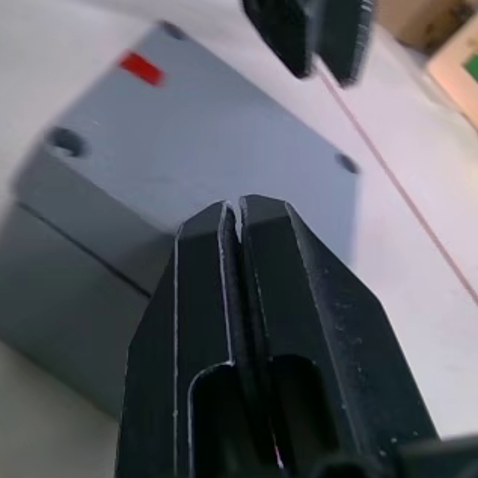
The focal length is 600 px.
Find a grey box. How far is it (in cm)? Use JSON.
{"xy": [174, 136], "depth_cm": 12.2}
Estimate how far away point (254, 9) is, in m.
0.174
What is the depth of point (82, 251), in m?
0.107
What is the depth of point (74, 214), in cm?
10.3
